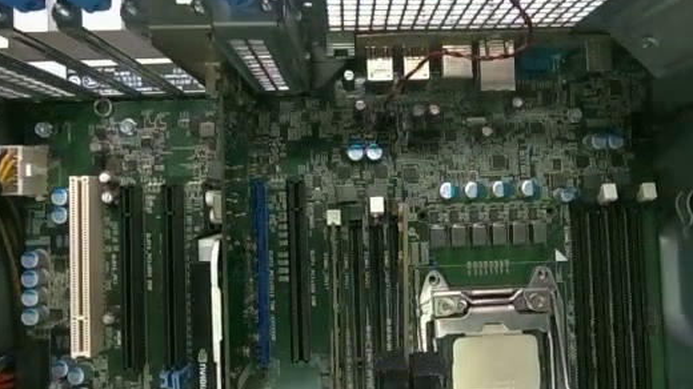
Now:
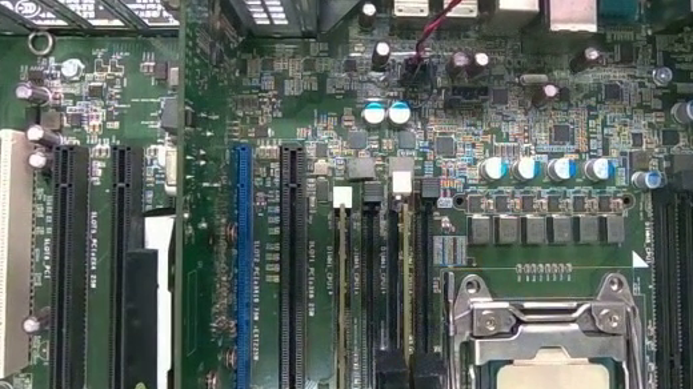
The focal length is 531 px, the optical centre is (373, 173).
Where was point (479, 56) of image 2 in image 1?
[432, 107]
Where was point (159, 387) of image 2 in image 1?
[214, 352]
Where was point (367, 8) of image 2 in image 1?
[347, 74]
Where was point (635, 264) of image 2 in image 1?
[557, 258]
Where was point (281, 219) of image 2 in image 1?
[289, 234]
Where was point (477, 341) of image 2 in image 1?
[438, 320]
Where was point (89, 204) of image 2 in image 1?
[145, 227]
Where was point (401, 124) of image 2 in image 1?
[376, 159]
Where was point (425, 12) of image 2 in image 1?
[391, 77]
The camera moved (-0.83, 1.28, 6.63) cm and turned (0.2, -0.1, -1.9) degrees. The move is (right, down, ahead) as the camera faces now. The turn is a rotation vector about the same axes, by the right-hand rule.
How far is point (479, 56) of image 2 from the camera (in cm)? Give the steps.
Same point in image 1: (432, 107)
Lens distortion: small
Corrected for the turn = (432, 107) rotated by (-0.2, 0.1, 1.9) degrees = (435, 111)
Parallax in y = 111 - 56 = 55 px
Pixels from centre = 111 - 173 = -62 px
Depth = (focal length * move down - pixels from centre * move ahead) / parallax = (531 * 1.28 - (-62) * 6.63) / 55 = (679.68 - (-411.06)) / 55 = 1090.74 / 55 = 19.8 cm
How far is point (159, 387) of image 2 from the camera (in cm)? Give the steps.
Same point in image 1: (214, 352)
Lens distortion: small
Corrected for the turn = (214, 352) rotated by (-0.2, 0.1, 1.9) degrees = (209, 349)
Parallax in x = 209 - 159 = 50 px
Pixels from centre = 209 - 373 = -164 px
Depth = (focal length * move right - pixels from centre * move ahead) / parallax = (531 * (-0.83) - (-164) * 6.63) / 50 = (-440.73 - (-1087.32)) / 50 = 646.59 / 50 = 12.9 cm
